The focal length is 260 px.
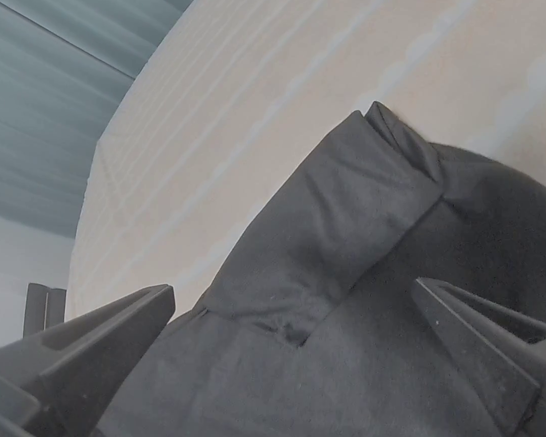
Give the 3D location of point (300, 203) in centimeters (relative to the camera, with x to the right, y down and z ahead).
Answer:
(1.8, -0.9, 16.9)

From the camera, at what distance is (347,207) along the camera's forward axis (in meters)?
0.146

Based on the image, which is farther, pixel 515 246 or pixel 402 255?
pixel 402 255

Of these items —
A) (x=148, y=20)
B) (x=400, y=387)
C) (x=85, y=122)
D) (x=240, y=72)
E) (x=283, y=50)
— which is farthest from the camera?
(x=85, y=122)

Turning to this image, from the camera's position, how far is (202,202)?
270mm

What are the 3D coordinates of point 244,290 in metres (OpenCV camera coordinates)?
(-0.020, 0.050, 0.184)

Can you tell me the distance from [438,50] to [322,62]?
9.9 centimetres

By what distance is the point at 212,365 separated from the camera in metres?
0.201

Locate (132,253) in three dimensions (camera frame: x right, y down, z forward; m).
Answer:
(-0.212, 0.059, 0.380)

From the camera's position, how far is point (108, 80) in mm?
1074

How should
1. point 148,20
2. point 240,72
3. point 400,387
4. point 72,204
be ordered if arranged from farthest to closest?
point 72,204
point 148,20
point 240,72
point 400,387

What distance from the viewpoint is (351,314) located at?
135 mm

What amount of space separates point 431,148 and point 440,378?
112 millimetres

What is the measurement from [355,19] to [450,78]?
0.113m

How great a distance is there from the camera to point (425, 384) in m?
0.103

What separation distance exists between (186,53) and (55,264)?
2.207 metres

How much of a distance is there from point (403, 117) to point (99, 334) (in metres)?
0.173

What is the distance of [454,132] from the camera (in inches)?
4.63

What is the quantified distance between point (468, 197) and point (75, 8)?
1459 mm

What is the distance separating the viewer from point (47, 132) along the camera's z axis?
1.169m

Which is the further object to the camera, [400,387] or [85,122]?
[85,122]

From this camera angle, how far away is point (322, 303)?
0.147 m

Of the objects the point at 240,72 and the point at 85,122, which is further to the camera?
the point at 85,122
